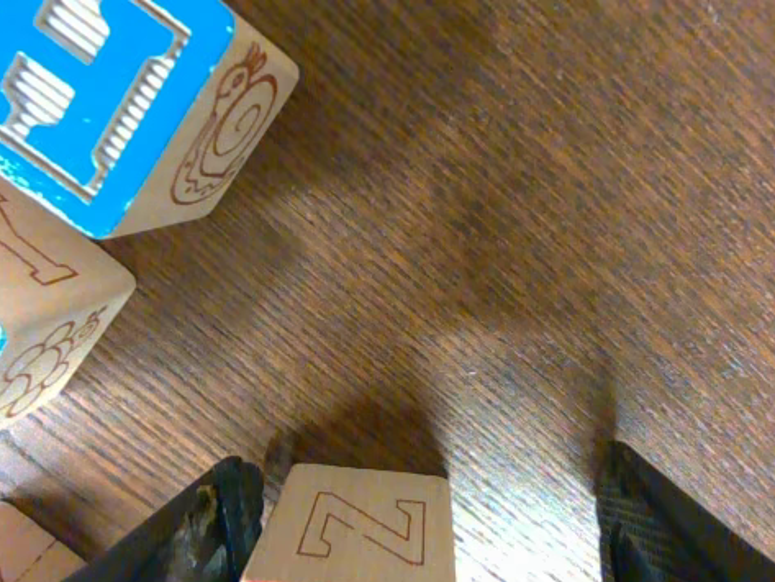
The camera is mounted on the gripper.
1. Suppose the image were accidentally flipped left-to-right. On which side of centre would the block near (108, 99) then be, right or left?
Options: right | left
right
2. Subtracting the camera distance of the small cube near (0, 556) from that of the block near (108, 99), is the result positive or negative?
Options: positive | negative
negative
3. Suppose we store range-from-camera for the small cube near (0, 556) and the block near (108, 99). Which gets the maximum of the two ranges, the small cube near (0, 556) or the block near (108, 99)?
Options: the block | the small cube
the small cube
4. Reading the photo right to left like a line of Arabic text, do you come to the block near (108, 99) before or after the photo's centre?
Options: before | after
after
